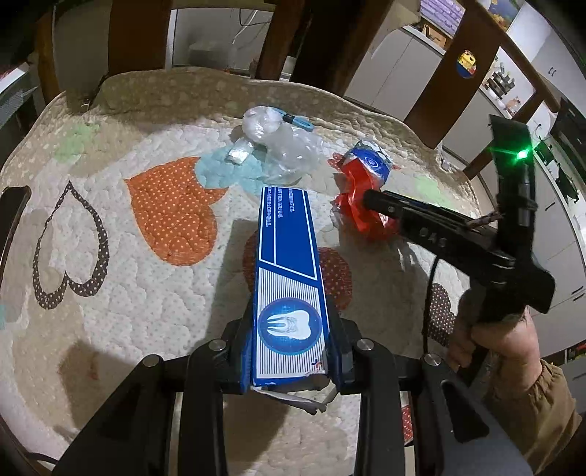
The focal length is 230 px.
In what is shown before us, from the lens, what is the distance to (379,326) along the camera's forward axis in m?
0.173

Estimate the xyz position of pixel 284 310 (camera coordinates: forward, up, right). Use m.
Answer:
(0.094, -0.029, -0.003)

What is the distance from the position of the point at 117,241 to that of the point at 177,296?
0.073 meters

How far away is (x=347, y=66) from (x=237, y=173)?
0.202 m

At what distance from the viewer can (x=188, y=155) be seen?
0.681 ft

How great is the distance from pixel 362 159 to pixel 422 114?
179 mm

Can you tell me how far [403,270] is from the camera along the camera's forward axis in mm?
211

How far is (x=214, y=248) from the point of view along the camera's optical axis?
0.165 meters

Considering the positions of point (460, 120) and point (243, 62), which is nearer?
point (243, 62)

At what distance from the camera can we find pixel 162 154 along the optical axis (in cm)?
20.0

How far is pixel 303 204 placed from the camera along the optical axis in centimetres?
14.7

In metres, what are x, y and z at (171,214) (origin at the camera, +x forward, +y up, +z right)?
(0.169, 0.025, -0.101)

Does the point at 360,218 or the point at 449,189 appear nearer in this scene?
the point at 360,218

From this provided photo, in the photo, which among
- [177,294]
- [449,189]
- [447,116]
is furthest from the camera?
[449,189]

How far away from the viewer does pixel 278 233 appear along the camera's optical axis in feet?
0.419

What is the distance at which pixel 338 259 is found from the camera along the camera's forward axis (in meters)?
0.191

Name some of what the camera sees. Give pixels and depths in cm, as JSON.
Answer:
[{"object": "quilted cloth", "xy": [109, 322], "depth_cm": 11.6}, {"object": "toothpaste box", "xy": [288, 271], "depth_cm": 11.0}]

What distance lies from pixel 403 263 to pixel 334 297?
9.5cm
